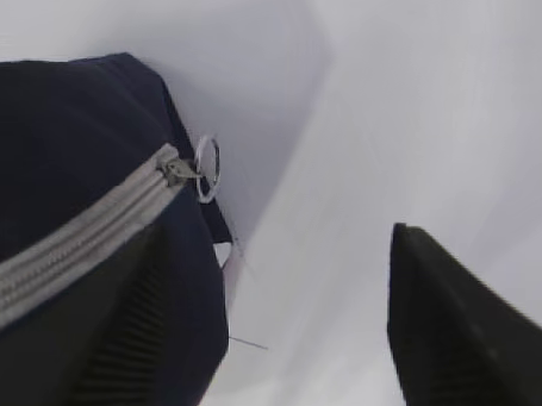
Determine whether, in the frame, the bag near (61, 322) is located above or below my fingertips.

Below

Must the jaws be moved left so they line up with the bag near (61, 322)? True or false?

True

